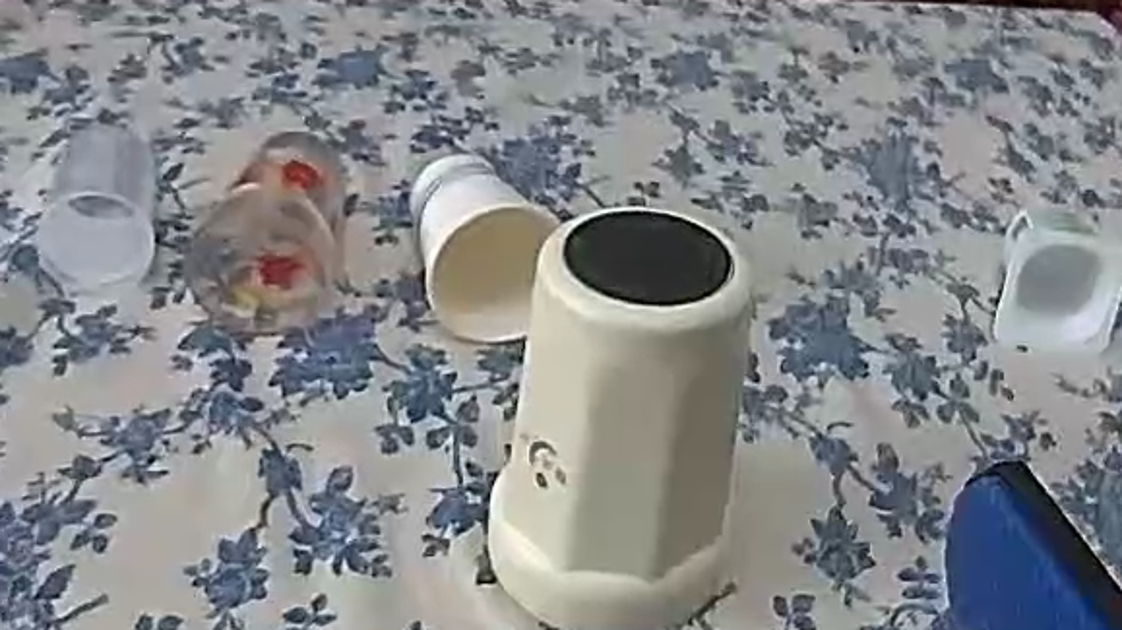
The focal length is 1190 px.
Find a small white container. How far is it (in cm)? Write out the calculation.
Pixel: (607, 530)
Edges: (517, 410), (735, 433)
Size in pixels = sqrt((735 - 517)**2 + (433 - 410)**2) = 219 px
Physical size ~ 7.1 cm
Depth = focal length * physical size / size in pixels = 1190 * 7.1 / 219 = 38.6 cm
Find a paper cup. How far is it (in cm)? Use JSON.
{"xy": [477, 233], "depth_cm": 53.6}
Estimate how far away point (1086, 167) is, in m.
0.727
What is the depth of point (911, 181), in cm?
70.2
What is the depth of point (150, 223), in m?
0.577
